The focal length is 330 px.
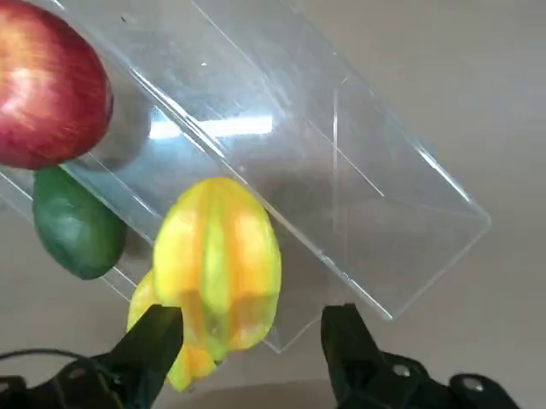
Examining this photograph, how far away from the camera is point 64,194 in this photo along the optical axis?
22.7 centimetres

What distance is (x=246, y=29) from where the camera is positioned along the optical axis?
286 mm

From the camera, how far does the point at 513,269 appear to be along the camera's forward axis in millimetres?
336

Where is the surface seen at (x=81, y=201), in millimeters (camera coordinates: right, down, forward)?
(-136, -5, 230)

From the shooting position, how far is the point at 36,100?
0.142 m

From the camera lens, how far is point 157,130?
29.8 centimetres

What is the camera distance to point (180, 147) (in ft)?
0.988

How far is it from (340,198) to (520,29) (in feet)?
0.725

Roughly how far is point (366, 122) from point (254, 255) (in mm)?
194

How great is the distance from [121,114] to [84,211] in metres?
0.108

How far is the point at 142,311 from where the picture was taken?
0.240 metres

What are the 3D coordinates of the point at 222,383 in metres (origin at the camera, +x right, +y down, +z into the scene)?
(-0.056, 0.186, 0.345)

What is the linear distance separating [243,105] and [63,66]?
0.166 meters

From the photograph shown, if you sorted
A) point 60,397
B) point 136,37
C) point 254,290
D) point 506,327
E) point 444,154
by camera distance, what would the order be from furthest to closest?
point 506,327 > point 444,154 > point 136,37 > point 254,290 > point 60,397

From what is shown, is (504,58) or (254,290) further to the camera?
(504,58)

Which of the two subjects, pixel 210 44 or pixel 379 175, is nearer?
pixel 210 44

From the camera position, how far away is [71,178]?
0.233 meters

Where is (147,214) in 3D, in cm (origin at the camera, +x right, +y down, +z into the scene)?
(-12.1, 0.6, 31.0)

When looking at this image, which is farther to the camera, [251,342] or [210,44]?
[210,44]

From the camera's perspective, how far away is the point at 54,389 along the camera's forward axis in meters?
0.086

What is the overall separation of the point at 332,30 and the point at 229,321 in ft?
0.846

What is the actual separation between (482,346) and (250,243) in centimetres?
32.3

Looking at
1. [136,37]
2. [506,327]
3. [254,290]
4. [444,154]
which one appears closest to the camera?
[254,290]
